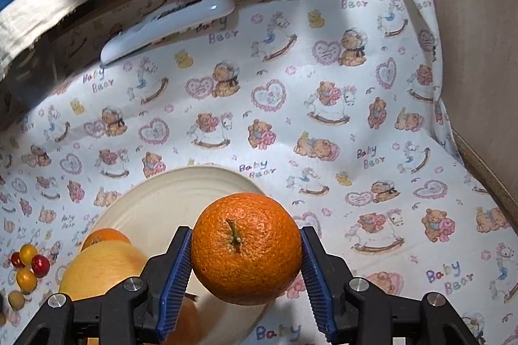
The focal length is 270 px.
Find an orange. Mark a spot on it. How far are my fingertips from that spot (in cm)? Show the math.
Where the fingertips would meet: pixel (248, 237), depth ≈ 12.9 cm
Orange: pixel (246, 244), depth ≈ 9.6 cm
Ahead = object depth − fingertip depth = 9.6 − 12.9 = -3.3 cm
Right of the fingertips ≈ -0.1 cm
Down from the fingertips ≈ -0.7 cm
Straight-line distance = √(ahead² + right² + down²) = √((-3.3)² + (-0.1)² + (-0.7)²) = 3.4 cm
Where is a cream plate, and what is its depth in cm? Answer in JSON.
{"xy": [169, 200], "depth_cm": 25.9}
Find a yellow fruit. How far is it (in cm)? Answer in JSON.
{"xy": [27, 251], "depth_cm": 24.5}
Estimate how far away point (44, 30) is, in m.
0.168
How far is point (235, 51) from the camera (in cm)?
23.6
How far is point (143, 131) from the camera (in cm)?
28.2
